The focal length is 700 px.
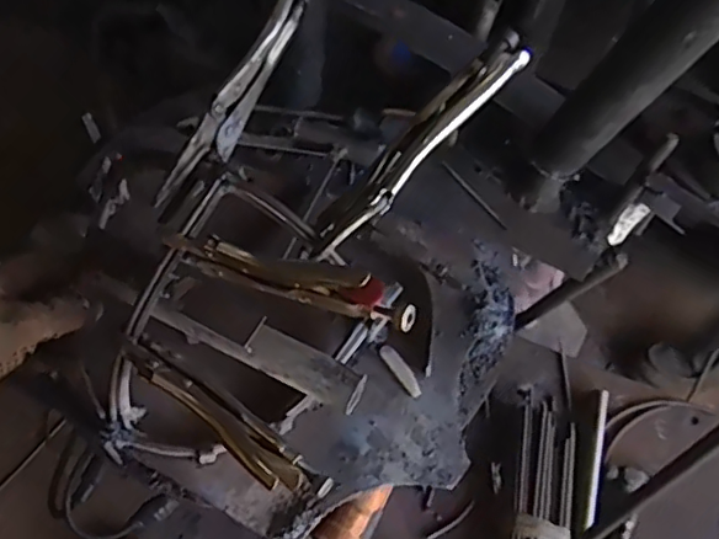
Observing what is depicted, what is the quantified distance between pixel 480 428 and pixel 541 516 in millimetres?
122

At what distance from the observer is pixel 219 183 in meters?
0.48

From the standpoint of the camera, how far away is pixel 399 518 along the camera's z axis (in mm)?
816

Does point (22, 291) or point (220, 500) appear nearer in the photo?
point (22, 291)

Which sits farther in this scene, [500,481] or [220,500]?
[500,481]

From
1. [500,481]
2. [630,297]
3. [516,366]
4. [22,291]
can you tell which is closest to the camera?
[22,291]

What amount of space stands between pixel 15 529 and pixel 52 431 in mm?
186

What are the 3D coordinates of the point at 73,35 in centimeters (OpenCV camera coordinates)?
(-70.8, -58.0, 168.2)

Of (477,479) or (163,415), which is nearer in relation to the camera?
(163,415)

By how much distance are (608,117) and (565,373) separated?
422 mm

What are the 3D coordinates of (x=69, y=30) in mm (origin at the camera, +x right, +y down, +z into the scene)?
(-717, -592, 1682)

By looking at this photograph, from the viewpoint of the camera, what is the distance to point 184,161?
18.95 inches

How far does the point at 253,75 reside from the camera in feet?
1.68

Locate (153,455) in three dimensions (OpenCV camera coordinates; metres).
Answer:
(-0.155, 0.140, 0.510)

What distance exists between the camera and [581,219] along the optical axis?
685mm

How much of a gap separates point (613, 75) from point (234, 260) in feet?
1.04

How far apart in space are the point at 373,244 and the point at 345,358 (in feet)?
0.38

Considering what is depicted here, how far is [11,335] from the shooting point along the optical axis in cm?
39.8

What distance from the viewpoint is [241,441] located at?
1.285 ft

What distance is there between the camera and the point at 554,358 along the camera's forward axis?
0.91m

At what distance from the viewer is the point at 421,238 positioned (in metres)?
0.62

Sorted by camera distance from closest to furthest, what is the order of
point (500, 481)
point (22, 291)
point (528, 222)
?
point (22, 291) < point (528, 222) < point (500, 481)

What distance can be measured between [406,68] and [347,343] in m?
0.36
